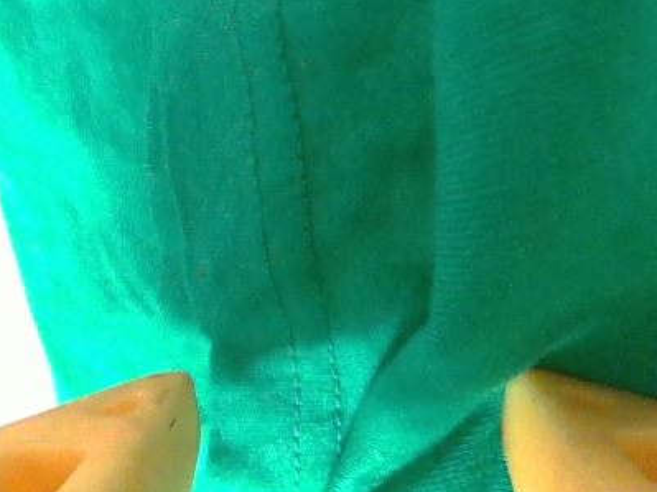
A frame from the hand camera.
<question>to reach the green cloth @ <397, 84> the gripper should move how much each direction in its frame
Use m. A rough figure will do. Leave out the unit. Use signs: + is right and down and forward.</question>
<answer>(0.01, -0.04, 0.02)</answer>
